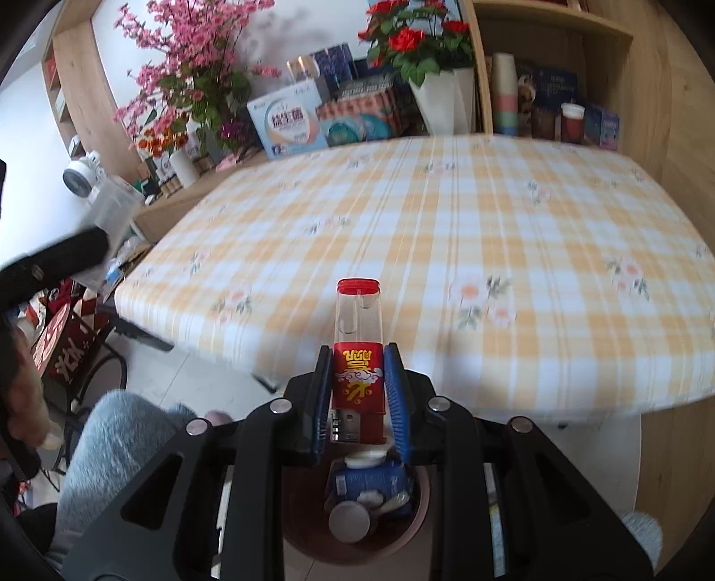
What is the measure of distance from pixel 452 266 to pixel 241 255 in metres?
0.302

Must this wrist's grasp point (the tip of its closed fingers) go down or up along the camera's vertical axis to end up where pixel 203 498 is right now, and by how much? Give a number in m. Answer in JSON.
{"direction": "down", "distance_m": 0.017}

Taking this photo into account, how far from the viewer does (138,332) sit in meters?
0.954

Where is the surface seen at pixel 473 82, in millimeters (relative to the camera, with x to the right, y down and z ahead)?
(277, -489, 482)

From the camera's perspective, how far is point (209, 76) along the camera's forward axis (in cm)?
72.5

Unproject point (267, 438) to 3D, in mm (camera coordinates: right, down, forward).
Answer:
(-25, 41, 63)

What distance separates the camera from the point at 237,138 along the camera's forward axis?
0.992 metres

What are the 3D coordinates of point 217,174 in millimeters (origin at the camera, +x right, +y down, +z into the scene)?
(-623, -497, 1037)

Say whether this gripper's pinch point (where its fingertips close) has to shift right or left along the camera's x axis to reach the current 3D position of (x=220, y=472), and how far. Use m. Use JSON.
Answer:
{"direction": "left", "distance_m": 0.042}

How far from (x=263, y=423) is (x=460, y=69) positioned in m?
0.698

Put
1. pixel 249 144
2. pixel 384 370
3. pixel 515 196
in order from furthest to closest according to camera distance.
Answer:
pixel 249 144, pixel 515 196, pixel 384 370

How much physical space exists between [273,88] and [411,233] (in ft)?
3.480

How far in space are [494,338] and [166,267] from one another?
55.8 cm

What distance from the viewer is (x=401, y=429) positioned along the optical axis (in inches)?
2.95

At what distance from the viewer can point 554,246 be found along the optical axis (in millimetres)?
252

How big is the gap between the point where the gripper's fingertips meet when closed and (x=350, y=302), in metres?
0.031

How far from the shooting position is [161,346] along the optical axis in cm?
98.0

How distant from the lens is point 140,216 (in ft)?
4.129

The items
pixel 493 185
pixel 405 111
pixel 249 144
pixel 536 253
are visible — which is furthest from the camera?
pixel 249 144

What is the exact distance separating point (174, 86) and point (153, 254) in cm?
79.4

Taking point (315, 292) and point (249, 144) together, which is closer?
point (315, 292)

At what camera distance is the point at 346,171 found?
51.5 centimetres

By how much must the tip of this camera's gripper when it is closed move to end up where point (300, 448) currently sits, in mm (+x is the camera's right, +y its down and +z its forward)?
(-17, 9, -63)

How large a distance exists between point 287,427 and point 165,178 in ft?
5.128

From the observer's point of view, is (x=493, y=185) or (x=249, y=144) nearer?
(x=493, y=185)

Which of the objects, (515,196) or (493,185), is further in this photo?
(493,185)

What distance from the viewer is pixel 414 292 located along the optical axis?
0.260 m
